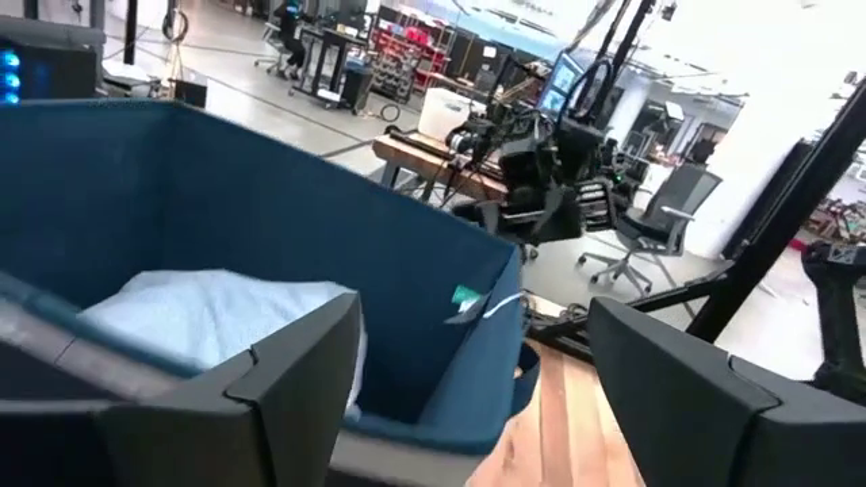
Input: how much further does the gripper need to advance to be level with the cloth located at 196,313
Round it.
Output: Around 24 cm
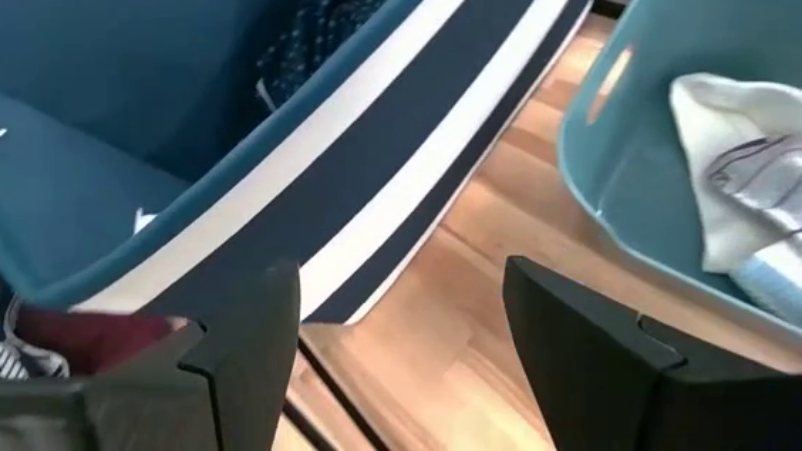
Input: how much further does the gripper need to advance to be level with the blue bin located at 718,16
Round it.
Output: Around 22 cm
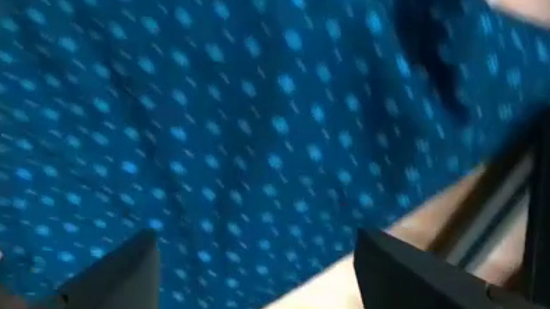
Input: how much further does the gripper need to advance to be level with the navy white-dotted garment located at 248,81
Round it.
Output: Around 8 cm
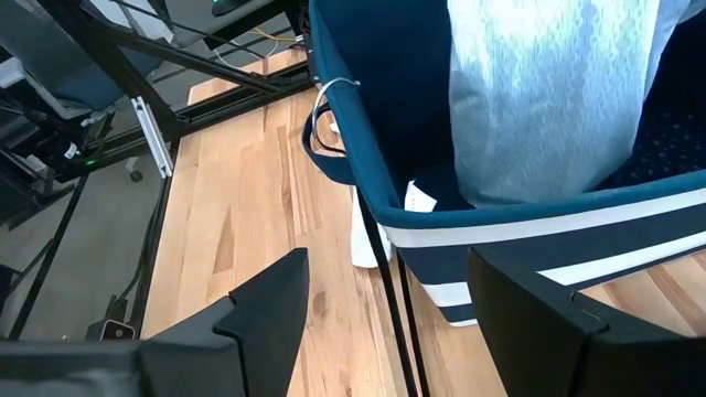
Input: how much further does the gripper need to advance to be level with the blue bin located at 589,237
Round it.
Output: Around 6 cm
